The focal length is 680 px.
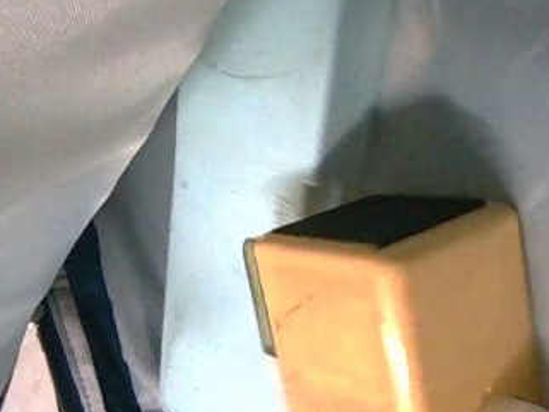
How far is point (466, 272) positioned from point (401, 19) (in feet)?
0.226

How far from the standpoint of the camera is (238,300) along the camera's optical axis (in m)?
0.219

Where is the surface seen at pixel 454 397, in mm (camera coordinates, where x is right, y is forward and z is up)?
(40, 146, -43)

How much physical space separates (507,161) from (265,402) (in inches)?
4.32

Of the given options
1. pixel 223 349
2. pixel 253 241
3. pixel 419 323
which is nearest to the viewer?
pixel 419 323

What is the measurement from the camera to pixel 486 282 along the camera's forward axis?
0.148 meters

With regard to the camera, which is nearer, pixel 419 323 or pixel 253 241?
pixel 419 323

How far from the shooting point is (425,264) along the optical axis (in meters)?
0.141

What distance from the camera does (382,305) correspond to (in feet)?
0.463

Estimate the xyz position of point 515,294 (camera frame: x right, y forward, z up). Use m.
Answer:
(0.056, 0.153, -0.021)

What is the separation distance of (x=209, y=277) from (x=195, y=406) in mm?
51

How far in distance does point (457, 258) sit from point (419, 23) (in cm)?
6.3

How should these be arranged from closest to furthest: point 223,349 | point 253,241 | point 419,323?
point 419,323 → point 253,241 → point 223,349

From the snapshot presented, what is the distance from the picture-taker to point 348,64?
17.5cm

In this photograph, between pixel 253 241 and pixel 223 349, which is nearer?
pixel 253 241

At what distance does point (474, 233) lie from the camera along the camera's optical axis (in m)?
0.146

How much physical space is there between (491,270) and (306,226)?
4.6 cm

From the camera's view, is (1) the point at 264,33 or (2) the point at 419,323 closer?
(2) the point at 419,323

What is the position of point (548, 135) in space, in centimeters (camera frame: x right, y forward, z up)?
(6.1, 14.9, 1.6)

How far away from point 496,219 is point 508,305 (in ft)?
0.066

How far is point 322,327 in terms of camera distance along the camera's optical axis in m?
0.157

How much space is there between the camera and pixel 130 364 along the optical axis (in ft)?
0.929

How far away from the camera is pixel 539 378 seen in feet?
0.516
